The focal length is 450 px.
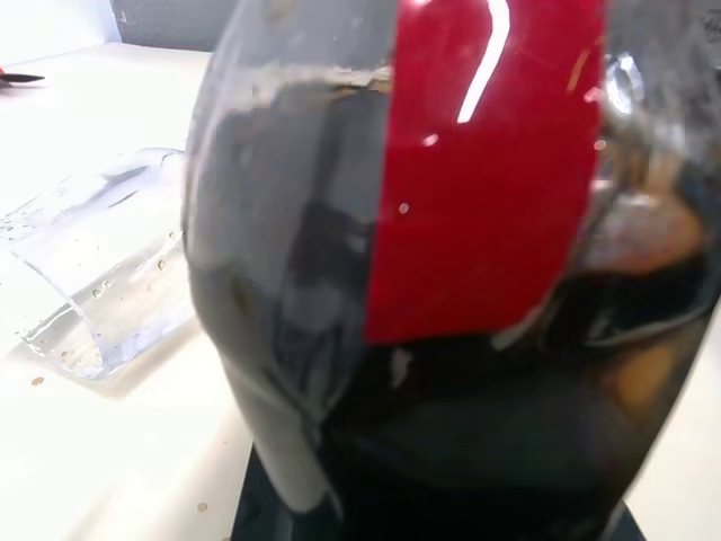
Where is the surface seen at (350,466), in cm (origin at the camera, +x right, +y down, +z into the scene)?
(-0.2, 3.0, 6.7)

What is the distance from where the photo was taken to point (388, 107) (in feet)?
0.29

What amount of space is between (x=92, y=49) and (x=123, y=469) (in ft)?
2.79

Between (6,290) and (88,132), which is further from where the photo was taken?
(88,132)

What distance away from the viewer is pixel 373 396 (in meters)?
0.07

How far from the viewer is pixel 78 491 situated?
13.9cm

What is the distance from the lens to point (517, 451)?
0.234 feet

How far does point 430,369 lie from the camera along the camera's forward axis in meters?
0.07

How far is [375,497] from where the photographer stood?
0.07 m

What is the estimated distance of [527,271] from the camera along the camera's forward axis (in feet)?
0.31

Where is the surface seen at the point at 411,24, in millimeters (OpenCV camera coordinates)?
(9, -48, 88)

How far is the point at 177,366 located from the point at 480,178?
147mm

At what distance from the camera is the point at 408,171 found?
0.294ft

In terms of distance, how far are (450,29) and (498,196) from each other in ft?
0.11

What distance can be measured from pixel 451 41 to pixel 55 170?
0.36 metres

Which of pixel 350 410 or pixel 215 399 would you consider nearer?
pixel 350 410
